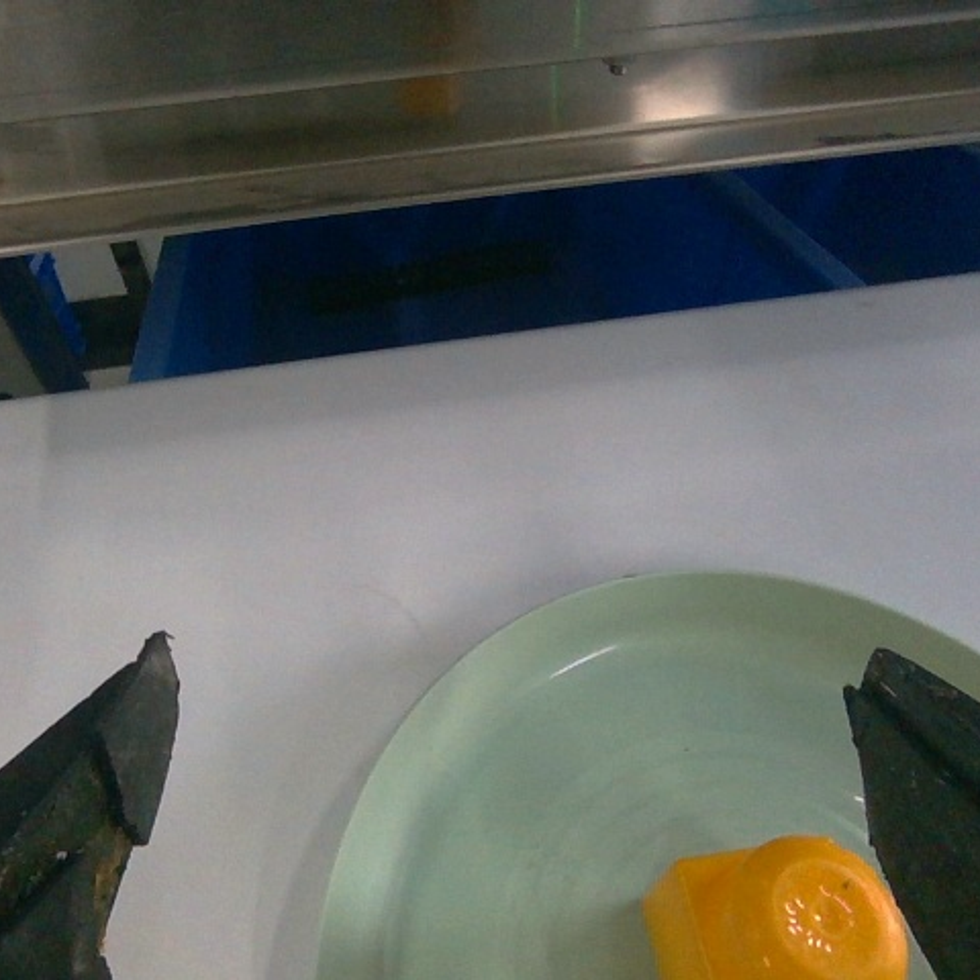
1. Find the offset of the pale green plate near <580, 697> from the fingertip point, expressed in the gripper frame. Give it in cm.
2.8 centimeters right, 7.4 centimeters down, 7.7 centimeters forward
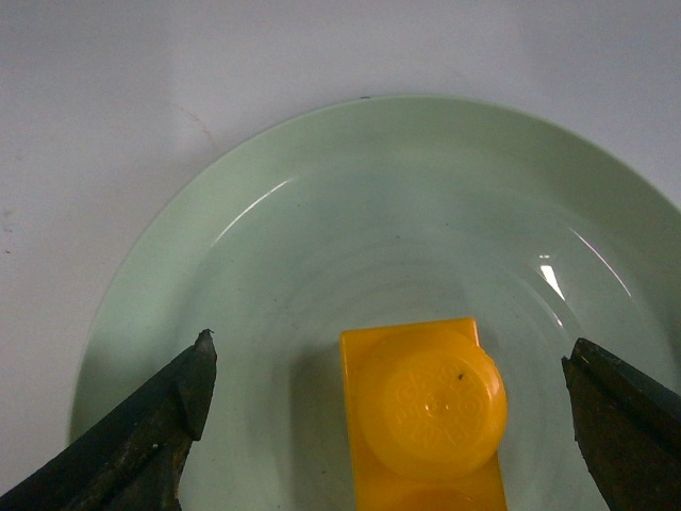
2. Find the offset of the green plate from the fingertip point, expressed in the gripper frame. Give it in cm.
3.5 centimeters left, 1.6 centimeters up, 4.9 centimeters forward
